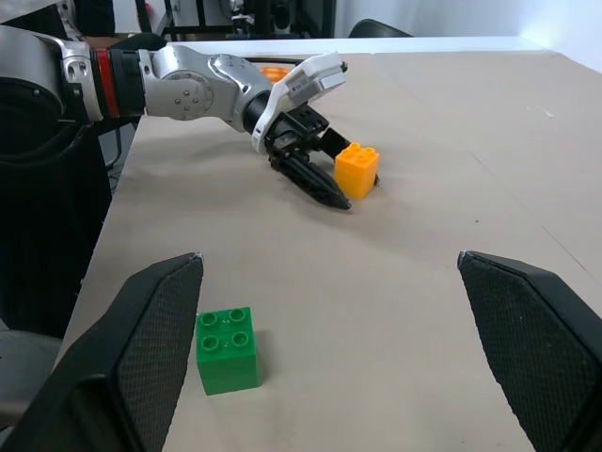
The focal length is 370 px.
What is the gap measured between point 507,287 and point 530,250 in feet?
0.856

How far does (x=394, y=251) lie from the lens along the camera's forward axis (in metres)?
0.295

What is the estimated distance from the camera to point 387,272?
0.912 ft

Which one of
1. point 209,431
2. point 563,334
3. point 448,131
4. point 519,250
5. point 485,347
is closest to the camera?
point 563,334

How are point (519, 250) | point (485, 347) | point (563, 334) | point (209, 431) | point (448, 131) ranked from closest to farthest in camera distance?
1. point (563, 334)
2. point (485, 347)
3. point (209, 431)
4. point (519, 250)
5. point (448, 131)

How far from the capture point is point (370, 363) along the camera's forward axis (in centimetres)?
22.1

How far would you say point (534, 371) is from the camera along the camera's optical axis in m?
0.072

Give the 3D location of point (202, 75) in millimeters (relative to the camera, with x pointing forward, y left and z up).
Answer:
(330, 84, 133)

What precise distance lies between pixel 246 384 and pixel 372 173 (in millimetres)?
223

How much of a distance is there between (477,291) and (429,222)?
0.241 meters

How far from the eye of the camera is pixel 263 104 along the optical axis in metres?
0.344

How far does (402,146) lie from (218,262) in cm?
25.7

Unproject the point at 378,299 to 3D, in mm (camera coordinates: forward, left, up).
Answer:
(258, -57, -52)

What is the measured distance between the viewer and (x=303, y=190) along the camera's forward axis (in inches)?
13.97

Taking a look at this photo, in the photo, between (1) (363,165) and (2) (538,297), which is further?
(1) (363,165)

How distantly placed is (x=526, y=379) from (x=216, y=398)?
0.173 metres

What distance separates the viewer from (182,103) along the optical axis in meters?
0.340

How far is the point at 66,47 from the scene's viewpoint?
304 mm

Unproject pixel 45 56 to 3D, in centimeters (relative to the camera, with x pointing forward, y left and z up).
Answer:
(29.1, 19.8, 13.3)

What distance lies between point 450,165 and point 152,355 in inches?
15.35

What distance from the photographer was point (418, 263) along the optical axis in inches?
11.24

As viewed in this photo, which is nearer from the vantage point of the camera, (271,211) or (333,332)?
(333,332)

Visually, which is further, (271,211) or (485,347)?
(271,211)
